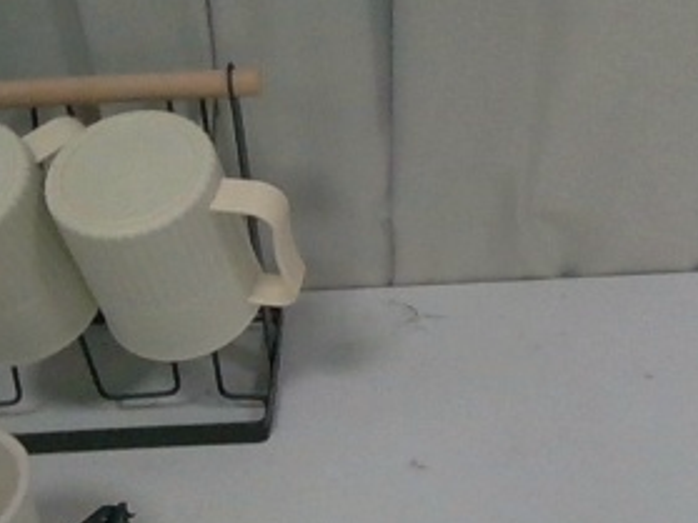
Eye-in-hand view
What is the true 3D distance from the point at (599, 231) to the point at (469, 61), in cm?

14.9

Depth of the point at (506, 176) from the viewer, in cm?

59.1

What's the depth to the point at (684, 371), in cm?

54.8

Does the point at (599, 231) appear closer to the camera than the point at (559, 23) in this picture? True or false?

False.

Guess how far the point at (469, 61) is from the lens. In cm, please.

54.5

